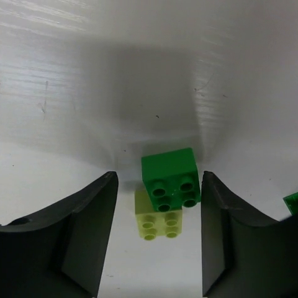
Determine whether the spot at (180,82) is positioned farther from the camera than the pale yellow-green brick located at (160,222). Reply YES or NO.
NO
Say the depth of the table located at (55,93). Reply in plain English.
I'd say 4.7 inches.
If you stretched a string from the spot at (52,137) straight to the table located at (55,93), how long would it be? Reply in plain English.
~1.1 inches
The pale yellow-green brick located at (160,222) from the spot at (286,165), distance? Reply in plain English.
Around 3.7 inches.
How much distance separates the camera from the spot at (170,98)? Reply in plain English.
It's roughly 4.9 inches from the lens.
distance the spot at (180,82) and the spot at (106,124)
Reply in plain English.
approx 1.8 inches
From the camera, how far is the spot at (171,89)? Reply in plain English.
Around 4.7 inches.
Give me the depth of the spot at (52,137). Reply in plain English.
Depth: 5.4 inches.
